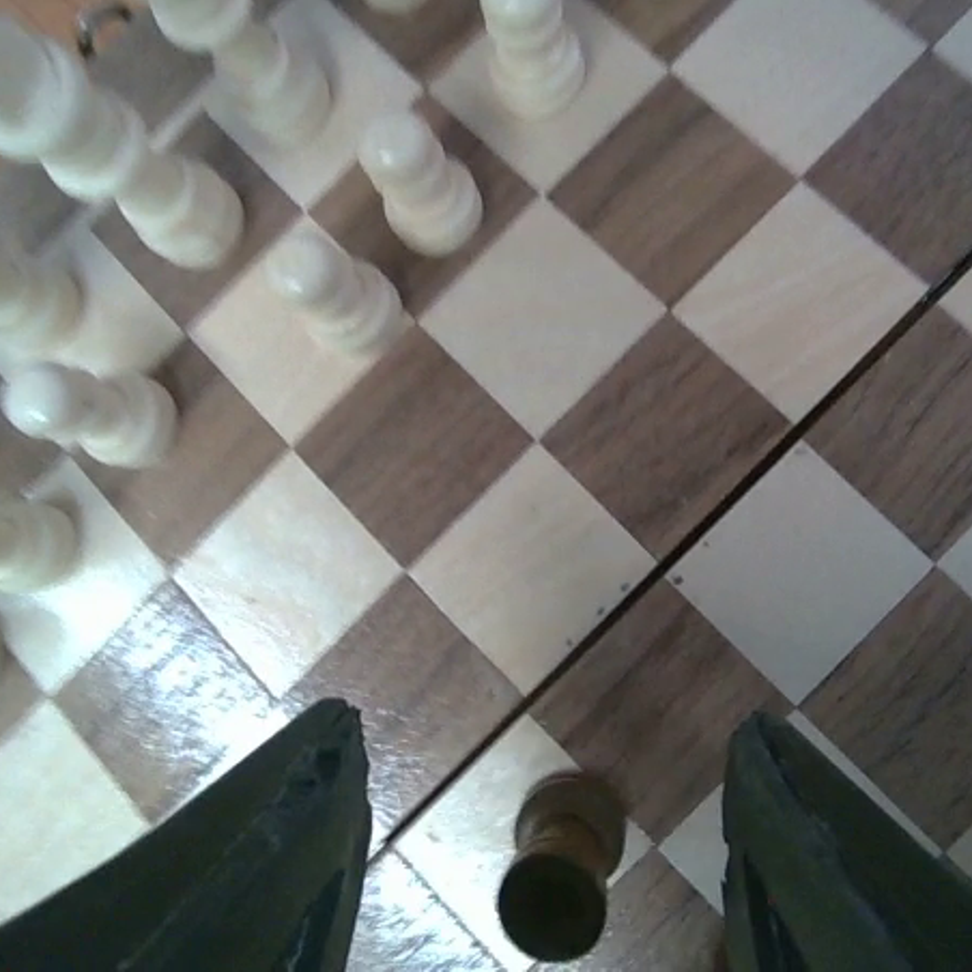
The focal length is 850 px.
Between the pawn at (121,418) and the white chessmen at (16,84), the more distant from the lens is the pawn.
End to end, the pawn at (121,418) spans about three centimetres.
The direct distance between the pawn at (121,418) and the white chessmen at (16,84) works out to five centimetres.
